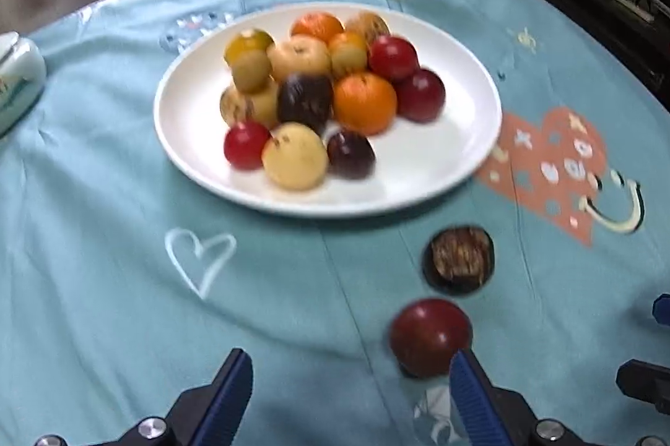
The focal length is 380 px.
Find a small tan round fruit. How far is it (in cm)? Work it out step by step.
Pixel: (296, 160)
Endpoints: (270, 141), (324, 176)
Apparent size = sqrt((324 - 270)**2 + (176 - 141)**2) = 64 px
True size ~ 3.7 cm
Distance = focal length * true size / apparent size = 380 * 3.7 / 64 = 22.0 cm
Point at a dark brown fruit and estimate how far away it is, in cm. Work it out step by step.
Pixel: (430, 331)
Endpoints: (402, 368), (455, 305)
Apparent size = sqrt((455 - 402)**2 + (368 - 305)**2) = 82 px
True size ~ 3.9 cm
Distance = focal length * true size / apparent size = 380 * 3.9 / 82 = 18.1 cm
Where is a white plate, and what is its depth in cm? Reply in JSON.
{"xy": [423, 160], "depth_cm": 24.8}
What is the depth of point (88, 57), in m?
0.322
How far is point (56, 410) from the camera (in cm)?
15.8
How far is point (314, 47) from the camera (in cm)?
23.9
